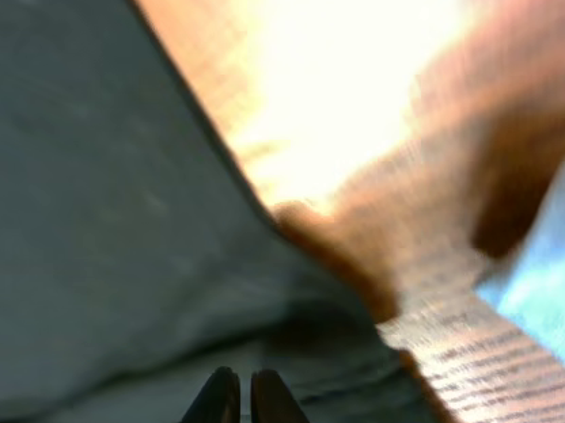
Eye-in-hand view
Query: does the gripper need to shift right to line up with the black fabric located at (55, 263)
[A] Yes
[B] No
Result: [B] No
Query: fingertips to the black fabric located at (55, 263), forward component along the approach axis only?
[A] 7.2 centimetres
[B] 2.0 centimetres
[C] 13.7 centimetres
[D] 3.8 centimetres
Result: [A] 7.2 centimetres
